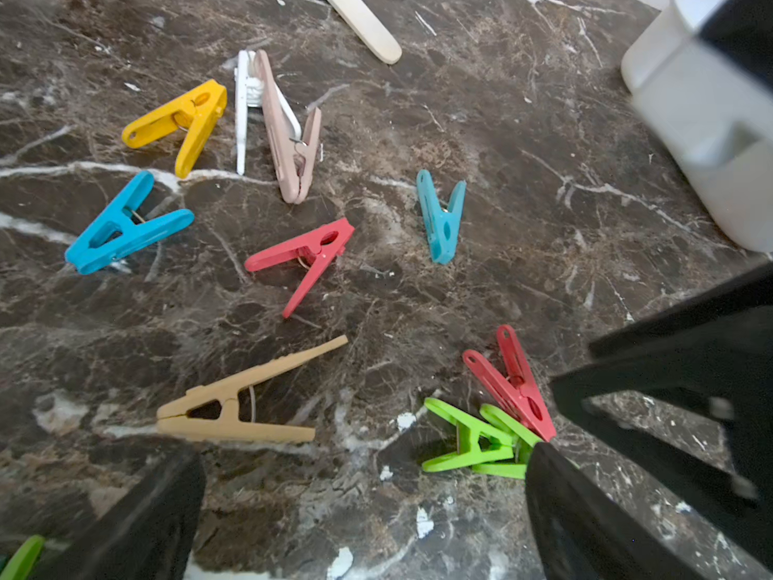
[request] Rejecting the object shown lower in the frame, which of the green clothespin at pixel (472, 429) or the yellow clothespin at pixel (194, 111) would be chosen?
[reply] the yellow clothespin
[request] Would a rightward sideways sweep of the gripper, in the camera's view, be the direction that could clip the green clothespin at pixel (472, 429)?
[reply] yes
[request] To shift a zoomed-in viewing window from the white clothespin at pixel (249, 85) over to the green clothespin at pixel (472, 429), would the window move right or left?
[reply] right
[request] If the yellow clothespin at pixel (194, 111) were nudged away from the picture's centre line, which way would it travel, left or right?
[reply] left
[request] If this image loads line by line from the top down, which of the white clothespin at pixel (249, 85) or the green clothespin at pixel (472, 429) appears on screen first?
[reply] the white clothespin
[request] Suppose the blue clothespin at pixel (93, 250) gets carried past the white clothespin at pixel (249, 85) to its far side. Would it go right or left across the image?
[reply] right
